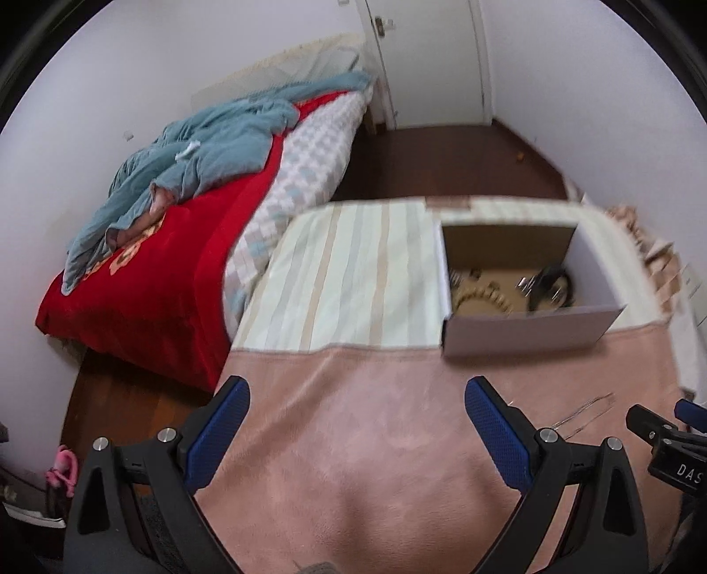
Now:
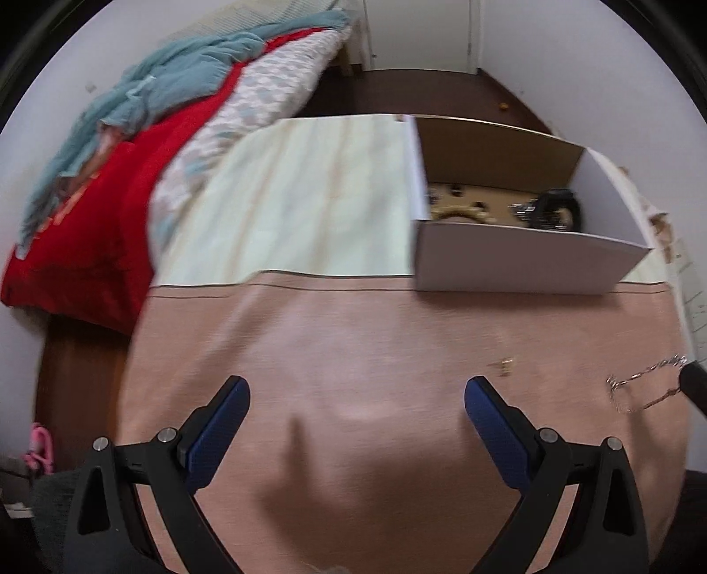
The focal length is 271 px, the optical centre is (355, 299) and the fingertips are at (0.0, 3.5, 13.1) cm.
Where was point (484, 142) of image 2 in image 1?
[495, 235]
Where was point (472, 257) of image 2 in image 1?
[481, 336]
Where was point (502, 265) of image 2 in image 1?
[503, 339]
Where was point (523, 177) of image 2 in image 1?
[528, 257]
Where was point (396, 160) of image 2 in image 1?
[428, 250]
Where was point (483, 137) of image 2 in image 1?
[493, 232]
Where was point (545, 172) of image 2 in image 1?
[545, 251]
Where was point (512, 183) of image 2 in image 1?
[519, 262]
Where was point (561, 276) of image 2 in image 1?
[549, 340]
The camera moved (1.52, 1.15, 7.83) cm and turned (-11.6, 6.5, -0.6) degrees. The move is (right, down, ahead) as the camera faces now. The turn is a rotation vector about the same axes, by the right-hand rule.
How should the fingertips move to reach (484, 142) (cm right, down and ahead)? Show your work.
In image 1: (495, 235)
Lens distortion: too large to triangulate
Depth ≈ 18.1 cm
Right of the camera ≈ 10.9 cm
Down from the camera ≈ -13.2 cm
From the fingertips = (right, down, depth) - fingertips = (10.9, -13.2, 18.1) - (0.0, 3.5, 13.1) = (10.9, -16.7, 5.0) cm
Between the fingers? no
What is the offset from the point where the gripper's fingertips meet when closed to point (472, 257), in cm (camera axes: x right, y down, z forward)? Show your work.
In image 1: (481, 336)
Lens distortion: too large to triangulate
Depth ≈ 14.1 cm
Right of the camera ≈ 6.6 cm
Down from the camera ≈ -2.4 cm
From the fingertips = (right, down, depth) - fingertips = (6.6, -2.4, 14.1) - (0.0, 3.5, 13.1) = (6.6, -5.9, 1.0) cm
Between the fingers? no
